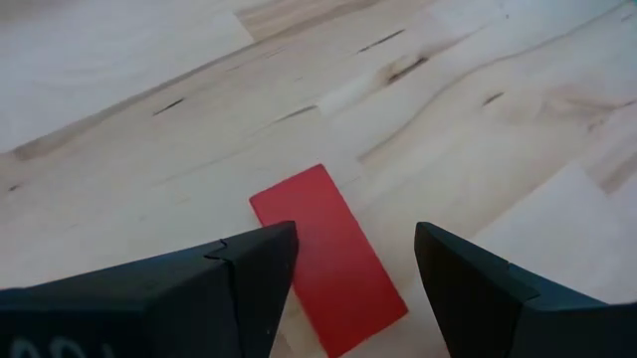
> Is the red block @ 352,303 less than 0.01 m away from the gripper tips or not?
no
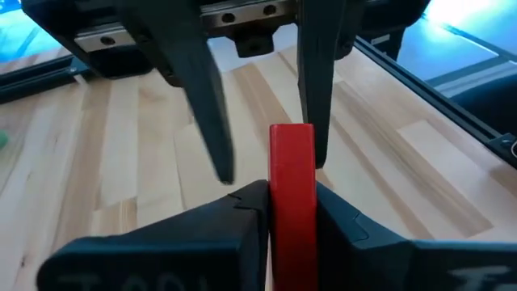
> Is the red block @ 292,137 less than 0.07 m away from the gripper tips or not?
yes
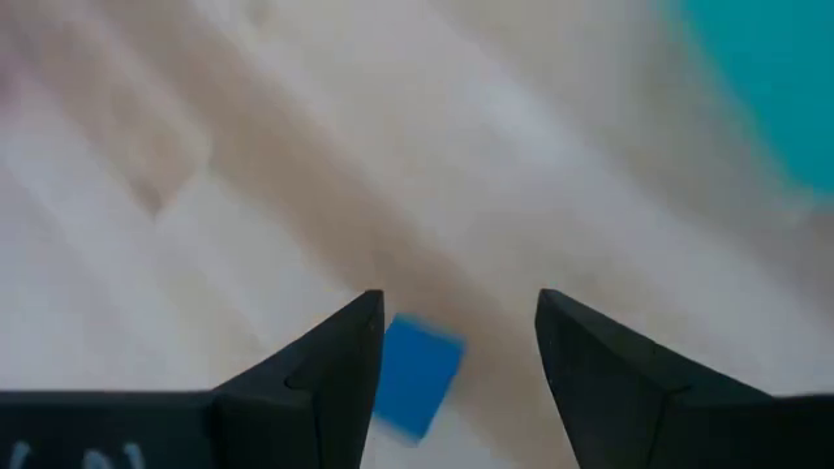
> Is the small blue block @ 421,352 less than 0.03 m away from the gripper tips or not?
no
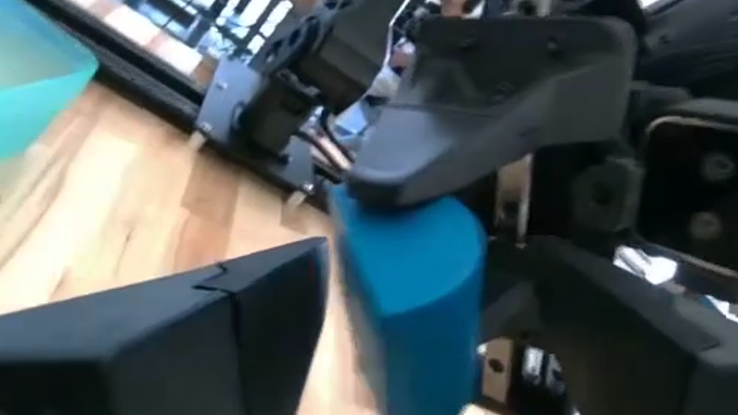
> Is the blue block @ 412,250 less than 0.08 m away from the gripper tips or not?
yes
